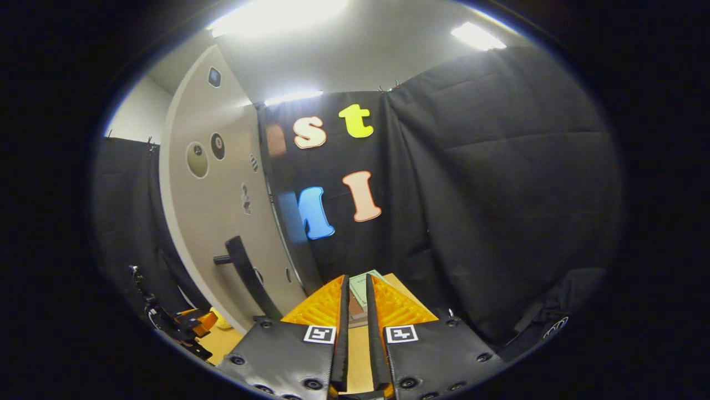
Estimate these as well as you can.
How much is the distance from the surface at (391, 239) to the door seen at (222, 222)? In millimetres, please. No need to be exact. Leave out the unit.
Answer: 979
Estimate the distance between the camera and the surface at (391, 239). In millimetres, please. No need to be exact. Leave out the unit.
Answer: 1045
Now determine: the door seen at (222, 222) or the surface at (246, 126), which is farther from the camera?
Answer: surface at (246, 126)
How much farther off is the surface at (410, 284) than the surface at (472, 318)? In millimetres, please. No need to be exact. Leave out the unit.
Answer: 380
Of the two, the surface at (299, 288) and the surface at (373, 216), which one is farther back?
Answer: surface at (373, 216)
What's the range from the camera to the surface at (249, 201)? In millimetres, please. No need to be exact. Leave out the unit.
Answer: 276
